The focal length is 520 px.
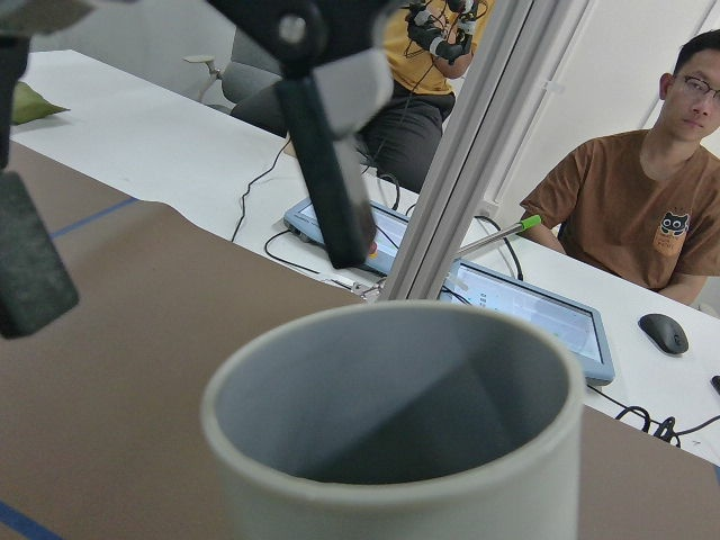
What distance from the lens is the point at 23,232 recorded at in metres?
0.190

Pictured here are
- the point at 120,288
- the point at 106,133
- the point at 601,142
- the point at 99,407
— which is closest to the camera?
the point at 99,407

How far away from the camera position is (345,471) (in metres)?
0.158

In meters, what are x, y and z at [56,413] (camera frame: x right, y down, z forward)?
(-0.244, 0.116, 0.416)

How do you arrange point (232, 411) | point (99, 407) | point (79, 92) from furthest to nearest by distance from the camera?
point (79, 92) > point (99, 407) > point (232, 411)

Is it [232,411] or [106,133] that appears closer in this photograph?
[232,411]

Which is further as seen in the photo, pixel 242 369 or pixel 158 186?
pixel 158 186

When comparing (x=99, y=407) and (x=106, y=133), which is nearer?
(x=99, y=407)

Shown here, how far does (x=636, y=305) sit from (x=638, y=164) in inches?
18.78

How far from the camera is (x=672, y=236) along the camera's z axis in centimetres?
138.9

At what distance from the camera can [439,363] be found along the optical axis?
150 millimetres

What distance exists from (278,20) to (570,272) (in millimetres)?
1156

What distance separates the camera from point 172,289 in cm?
58.1

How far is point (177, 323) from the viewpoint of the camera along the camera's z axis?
53.9cm

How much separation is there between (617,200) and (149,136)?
1215mm

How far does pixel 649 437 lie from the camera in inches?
23.88

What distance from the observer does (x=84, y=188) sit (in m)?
0.700

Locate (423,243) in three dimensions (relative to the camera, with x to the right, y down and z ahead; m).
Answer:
(0.068, -0.027, 0.572)

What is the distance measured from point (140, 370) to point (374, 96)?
0.400m

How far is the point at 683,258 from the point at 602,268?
0.670ft

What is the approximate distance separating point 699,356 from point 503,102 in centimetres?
82.7

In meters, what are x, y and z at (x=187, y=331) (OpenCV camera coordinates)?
(-0.179, 0.065, 0.534)

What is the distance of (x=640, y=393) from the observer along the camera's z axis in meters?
0.863
